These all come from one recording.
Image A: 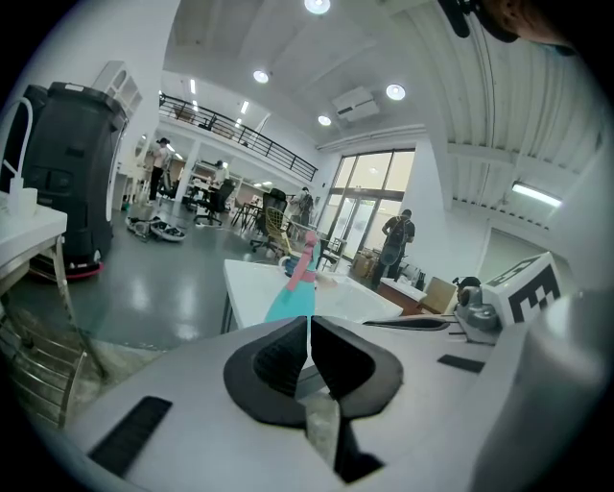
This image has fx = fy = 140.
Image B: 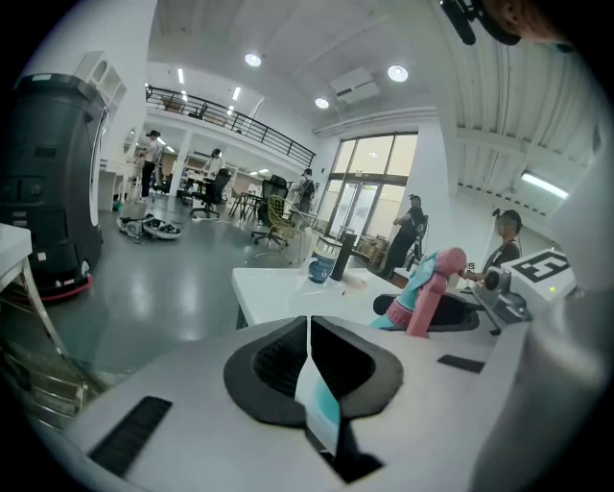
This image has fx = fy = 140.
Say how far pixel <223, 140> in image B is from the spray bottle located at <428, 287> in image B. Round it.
About 19 feet.
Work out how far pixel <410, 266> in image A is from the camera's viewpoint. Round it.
About 10 feet.
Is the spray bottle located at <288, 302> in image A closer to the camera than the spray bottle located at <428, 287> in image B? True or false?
False.
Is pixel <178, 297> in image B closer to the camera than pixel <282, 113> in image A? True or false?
True.
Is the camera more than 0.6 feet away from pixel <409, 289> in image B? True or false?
False.
